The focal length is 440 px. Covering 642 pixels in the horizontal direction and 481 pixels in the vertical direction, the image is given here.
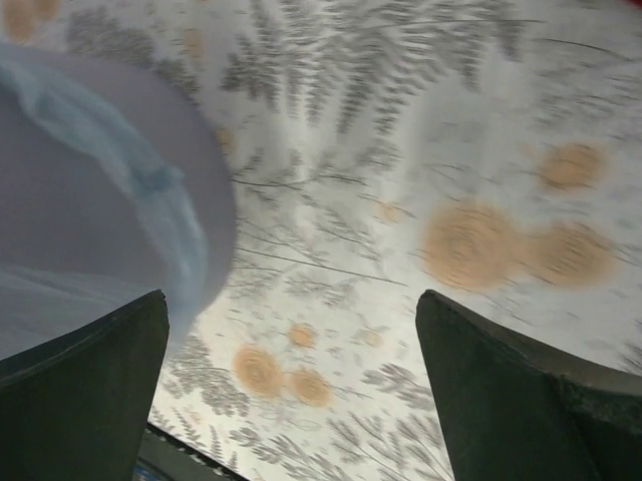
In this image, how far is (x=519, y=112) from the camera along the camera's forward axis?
0.622 feet

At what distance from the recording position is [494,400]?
0.305 feet

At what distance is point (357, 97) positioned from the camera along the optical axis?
0.219 metres

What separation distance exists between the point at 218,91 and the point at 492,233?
0.171 meters

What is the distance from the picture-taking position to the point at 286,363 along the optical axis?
0.951 feet

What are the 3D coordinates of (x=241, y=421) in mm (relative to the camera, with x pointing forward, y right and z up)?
(329, -62, -140)

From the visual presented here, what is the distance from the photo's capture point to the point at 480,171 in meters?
0.203

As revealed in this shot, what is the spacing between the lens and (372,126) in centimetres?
22.0

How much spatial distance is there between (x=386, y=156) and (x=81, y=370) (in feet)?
0.565

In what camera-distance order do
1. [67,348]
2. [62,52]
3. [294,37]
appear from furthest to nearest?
1. [62,52]
2. [294,37]
3. [67,348]

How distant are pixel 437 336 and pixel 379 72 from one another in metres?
0.136

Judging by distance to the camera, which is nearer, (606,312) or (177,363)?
(606,312)

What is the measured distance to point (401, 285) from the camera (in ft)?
0.775

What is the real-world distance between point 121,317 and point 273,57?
0.173 meters

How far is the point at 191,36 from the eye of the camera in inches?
9.93

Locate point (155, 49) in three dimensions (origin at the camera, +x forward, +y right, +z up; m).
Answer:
(0.266, -0.104, 0.120)

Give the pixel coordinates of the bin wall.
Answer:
[45,210]
